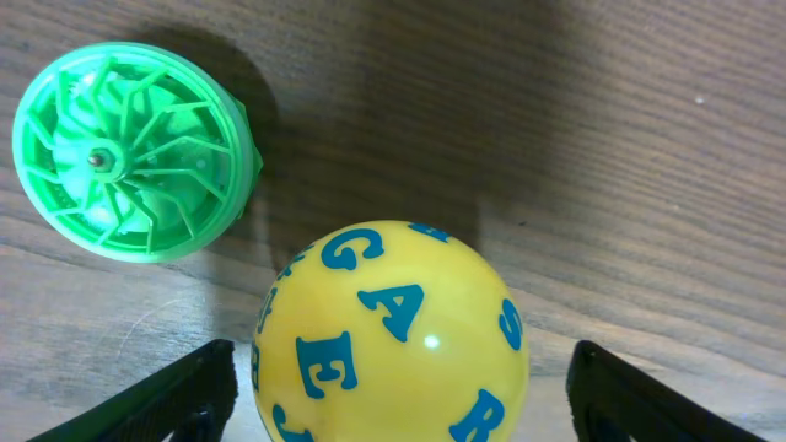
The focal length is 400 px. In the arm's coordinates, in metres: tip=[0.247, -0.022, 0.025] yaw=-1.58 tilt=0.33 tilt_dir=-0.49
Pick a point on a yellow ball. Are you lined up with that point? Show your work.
Yellow ball: at (391, 351)
Spot straight below the gripper: (392, 363)
Error right in the picture ≈ -0.004 m
Error up in the picture ≈ 0.015 m
Picture right, in the arm's axes = (cos(yaw), sin(yaw)) = (cos(-1.58), sin(-1.58)) = (-0.009, -1.000)
Picture up, in the arm's axes = (-sin(yaw), cos(yaw)) = (1.000, -0.009)
Move = error right · picture right + error up · picture up = -0.004 · (-0.009, -1.000) + 0.015 · (1.000, -0.009) = (0.015, 0.004) m
Goal = tip + move = (0.247, -0.022) + (0.015, 0.004) = (0.262, -0.018) m
Distance to move = √(0.015² + 0.004²) = 0.016 m
Lined up (within 0.02 m)? 0.016 < 0.02, so yes
